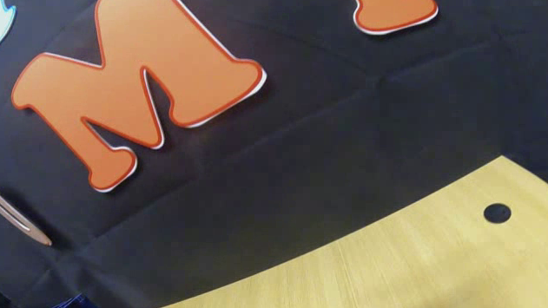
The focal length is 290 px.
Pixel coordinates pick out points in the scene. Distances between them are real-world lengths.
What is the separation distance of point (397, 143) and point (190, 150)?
1.124 ft

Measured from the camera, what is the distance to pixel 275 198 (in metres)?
0.498

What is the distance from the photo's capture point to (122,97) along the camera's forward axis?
14.73 inches

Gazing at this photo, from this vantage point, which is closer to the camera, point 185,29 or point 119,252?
point 185,29

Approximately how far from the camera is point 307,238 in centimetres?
54.2

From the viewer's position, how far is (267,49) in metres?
0.378

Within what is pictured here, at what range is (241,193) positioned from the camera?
0.487 metres

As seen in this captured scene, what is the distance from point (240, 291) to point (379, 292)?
330 millimetres

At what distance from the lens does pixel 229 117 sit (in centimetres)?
41.5

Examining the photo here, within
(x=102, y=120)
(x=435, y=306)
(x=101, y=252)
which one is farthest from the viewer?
(x=101, y=252)

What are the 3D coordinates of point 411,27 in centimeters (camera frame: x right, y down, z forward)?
(21.2, -24.1, 35.8)

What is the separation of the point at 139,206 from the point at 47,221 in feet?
0.848

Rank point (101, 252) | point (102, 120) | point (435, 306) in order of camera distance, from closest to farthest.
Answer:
1. point (435, 306)
2. point (102, 120)
3. point (101, 252)

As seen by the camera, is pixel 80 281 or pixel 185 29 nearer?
pixel 185 29

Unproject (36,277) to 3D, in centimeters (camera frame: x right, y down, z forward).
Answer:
(-67.6, 34.4, 49.5)

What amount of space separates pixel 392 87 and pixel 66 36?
0.518m

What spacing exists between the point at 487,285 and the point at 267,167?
415mm

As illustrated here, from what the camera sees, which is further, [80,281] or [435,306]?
[80,281]

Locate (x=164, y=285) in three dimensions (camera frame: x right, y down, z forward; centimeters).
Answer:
(-26.9, 35.3, 56.9)

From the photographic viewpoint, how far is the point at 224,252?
53.9 cm

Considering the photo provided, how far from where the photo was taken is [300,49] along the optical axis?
0.385 m

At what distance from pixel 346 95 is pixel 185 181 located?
31.2 cm

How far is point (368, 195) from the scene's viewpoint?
0.497 m
